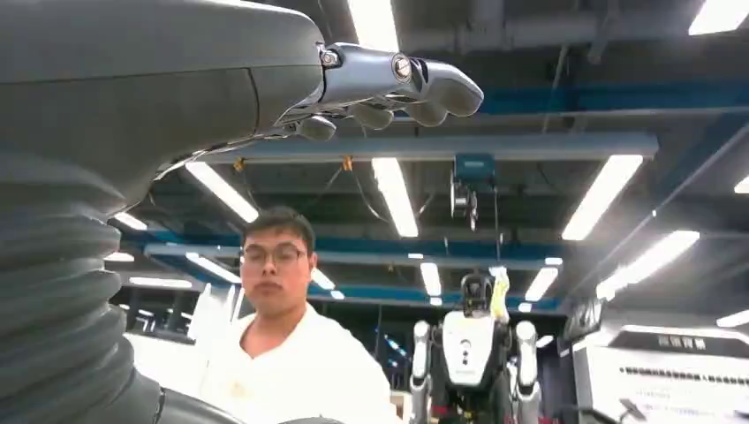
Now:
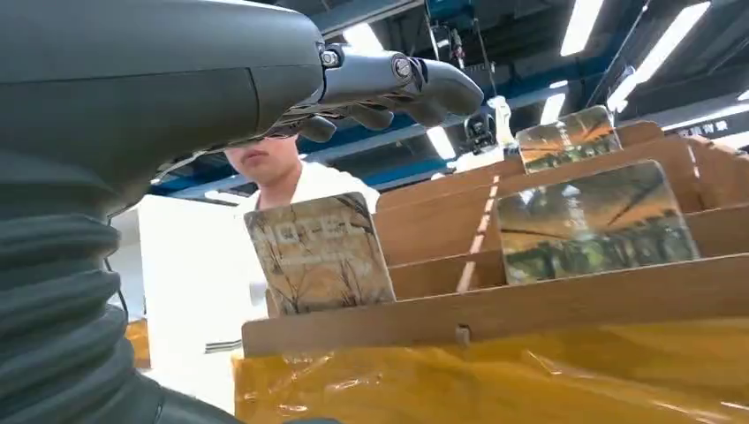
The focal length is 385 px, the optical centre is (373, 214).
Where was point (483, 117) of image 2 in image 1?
[481, 282]
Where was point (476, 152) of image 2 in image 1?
[467, 314]
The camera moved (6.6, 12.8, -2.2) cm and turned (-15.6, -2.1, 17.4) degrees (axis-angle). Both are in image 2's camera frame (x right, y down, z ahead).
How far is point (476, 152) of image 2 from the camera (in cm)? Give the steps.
Same point in image 1: (467, 314)
Lens distortion: small
Corrected for the turn = (467, 314) rotated by (15.6, 2.1, -17.4) degrees = (489, 175)
Shift in y = 175 - 152 = 23 px
Pixels from centre = 175 - 214 = -39 px
Depth = (focal length × move down - pixels from centre × move ahead) / shift = (385 × 12.8 - (-39) × (-2.2)) / 23 = (4928 - 85.8) / 23 = 4842.2 / 23 = 210.5 cm
